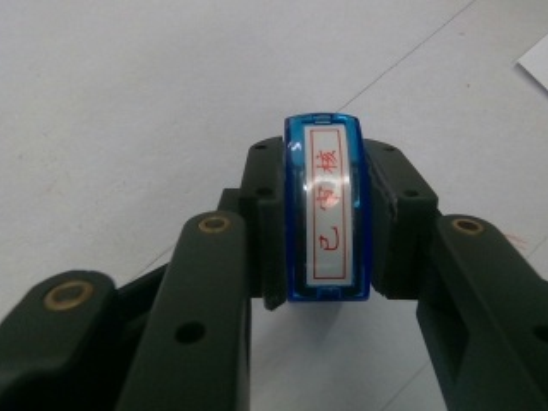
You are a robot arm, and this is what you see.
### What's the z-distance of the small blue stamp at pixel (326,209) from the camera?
Close to 85 millimeters.

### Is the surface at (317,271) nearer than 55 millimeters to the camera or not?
No

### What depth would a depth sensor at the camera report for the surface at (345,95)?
Approximately 152 millimeters.

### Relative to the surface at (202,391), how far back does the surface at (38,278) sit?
Roughly 93 millimeters farther from the camera.

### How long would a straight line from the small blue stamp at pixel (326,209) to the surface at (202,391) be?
Looks like 49 millimeters.

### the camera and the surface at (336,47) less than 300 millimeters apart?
Yes

